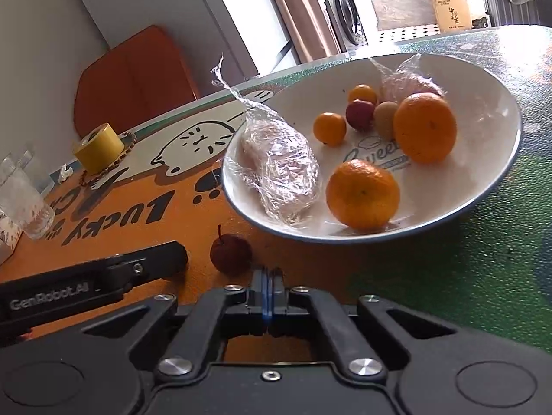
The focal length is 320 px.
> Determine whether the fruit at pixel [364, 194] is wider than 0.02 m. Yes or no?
Yes
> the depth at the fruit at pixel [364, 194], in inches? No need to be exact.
About 6 in
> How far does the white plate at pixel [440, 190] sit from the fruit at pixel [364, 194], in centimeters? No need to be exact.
About 6 cm
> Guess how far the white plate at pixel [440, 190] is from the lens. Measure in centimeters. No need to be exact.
About 17 cm
